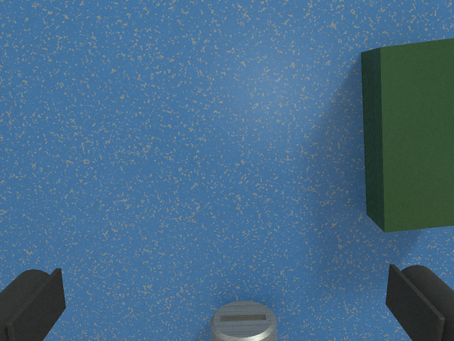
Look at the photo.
wrist-cam vertical offset from the tool axis to the block at (409, 135): up by 4.0 centimeters
fingertip move to the spot at (203, 315): left by 1.4 centimeters; down by 7.8 centimeters; forward by 9.6 centimeters
alignment offset from the gripper's centerline to the spot at (70, 122): left by 8.7 centimeters; up by 4.3 centimeters
the spot at (421, 258) fingertip range: 15.3 centimeters
lateral correction for the block at (409, 135): right by 8.8 centimeters
